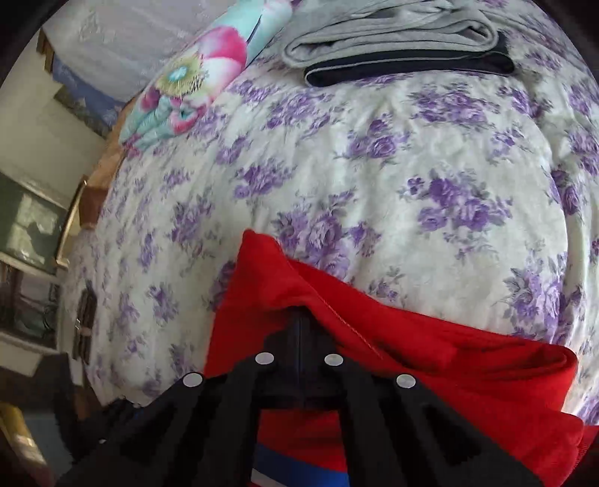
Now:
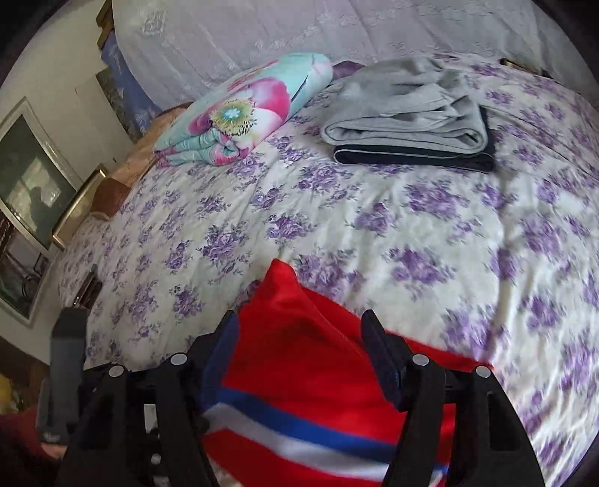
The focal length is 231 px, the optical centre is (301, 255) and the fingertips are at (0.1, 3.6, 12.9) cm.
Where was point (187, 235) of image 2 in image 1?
[152, 223]
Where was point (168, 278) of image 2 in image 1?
[141, 280]
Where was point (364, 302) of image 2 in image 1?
[382, 273]
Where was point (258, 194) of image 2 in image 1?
[222, 150]
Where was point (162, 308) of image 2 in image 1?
[143, 315]
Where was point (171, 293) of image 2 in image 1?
[148, 295]
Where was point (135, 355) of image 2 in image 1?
[130, 375]
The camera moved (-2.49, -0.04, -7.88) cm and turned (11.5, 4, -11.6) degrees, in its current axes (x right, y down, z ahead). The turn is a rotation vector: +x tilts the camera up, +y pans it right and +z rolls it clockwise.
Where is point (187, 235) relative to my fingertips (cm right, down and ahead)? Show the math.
Same point in image 1: (152, 223)
Lens distortion: too large to triangulate
Depth: about 32.2 cm
Right of the camera: about -17.4 cm
Down from the camera: about -3.0 cm
Offset = (right, down, depth) - fingertips = (-17.4, -3.0, 32.2) - (0.1, 3.6, 12.9) = (-17.5, -6.6, 19.3) cm
Between the fingers? no
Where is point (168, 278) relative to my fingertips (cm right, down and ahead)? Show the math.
Same point in image 1: (141, 280)
Lens distortion: too large to triangulate
Depth: about 29.0 cm
Right of the camera: about -19.0 cm
Down from the camera: about 3.4 cm
Offset = (right, down, depth) - fingertips = (-19.0, 3.4, 29.0) - (0.1, 3.6, 12.9) = (-19.1, -0.2, 16.1) cm
Between the fingers? no
